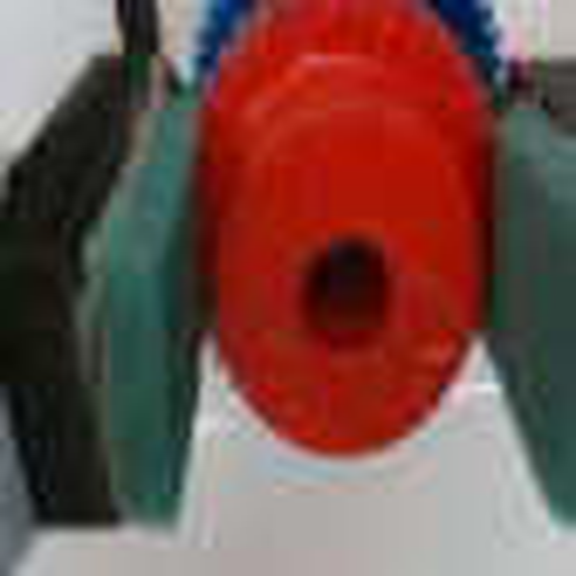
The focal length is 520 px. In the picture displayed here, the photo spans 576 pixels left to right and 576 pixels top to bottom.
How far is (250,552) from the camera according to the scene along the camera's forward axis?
1.352 ft

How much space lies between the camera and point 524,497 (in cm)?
37.5

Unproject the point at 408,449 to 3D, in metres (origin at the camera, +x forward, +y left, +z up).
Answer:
(0.363, -0.085, -0.117)

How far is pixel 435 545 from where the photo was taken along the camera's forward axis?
0.384m

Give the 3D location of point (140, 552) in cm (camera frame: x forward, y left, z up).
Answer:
(41.5, 13.1, -23.0)

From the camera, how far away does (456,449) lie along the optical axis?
1.183 ft

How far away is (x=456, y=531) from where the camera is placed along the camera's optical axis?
380 millimetres

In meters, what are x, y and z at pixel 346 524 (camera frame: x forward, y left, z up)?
(0.378, -0.043, -0.182)

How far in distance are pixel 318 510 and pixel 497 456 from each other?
0.142 meters

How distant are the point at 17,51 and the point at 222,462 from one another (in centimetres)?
41.3

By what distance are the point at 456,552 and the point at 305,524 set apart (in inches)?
5.01

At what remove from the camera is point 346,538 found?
0.382 meters

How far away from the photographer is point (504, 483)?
0.370 metres

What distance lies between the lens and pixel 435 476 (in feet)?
1.204

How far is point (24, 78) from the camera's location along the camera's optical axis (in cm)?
43.6

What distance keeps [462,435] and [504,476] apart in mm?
55

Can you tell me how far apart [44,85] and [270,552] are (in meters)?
0.463

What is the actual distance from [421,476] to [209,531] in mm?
183
